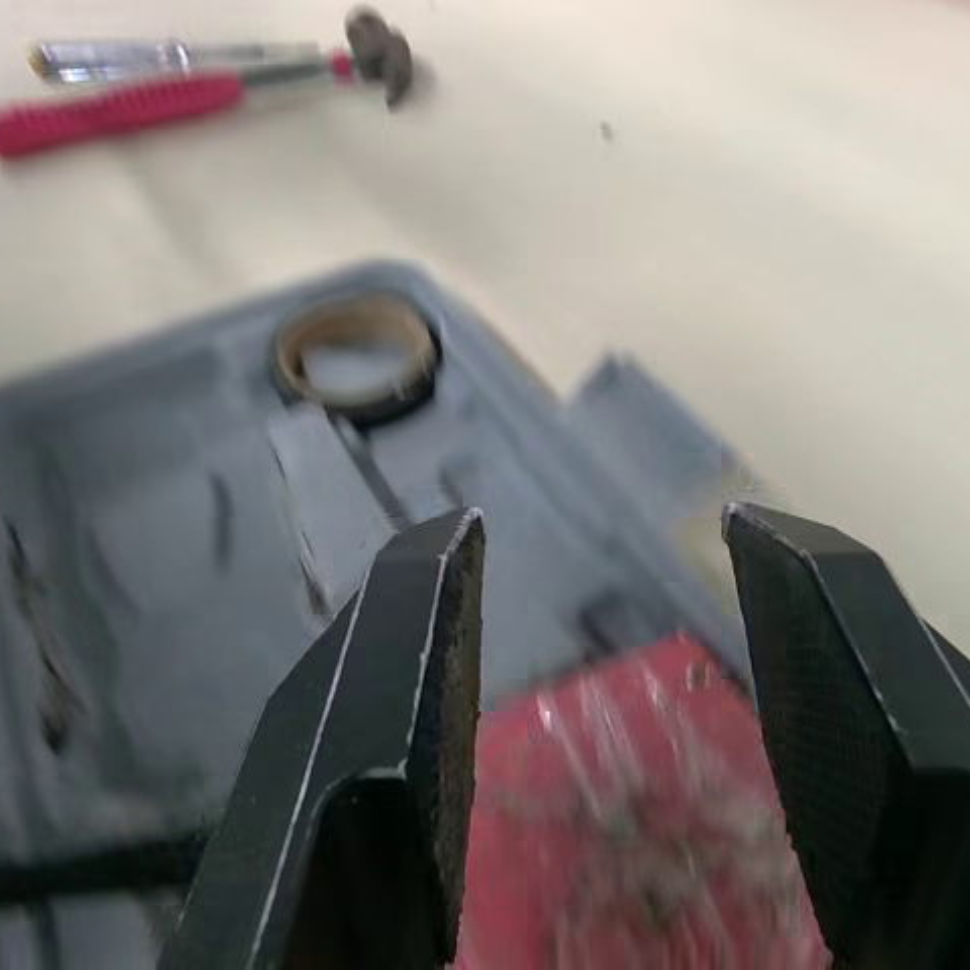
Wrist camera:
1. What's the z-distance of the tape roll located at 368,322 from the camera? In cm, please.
22.8cm
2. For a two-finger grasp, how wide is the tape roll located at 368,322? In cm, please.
4.2cm
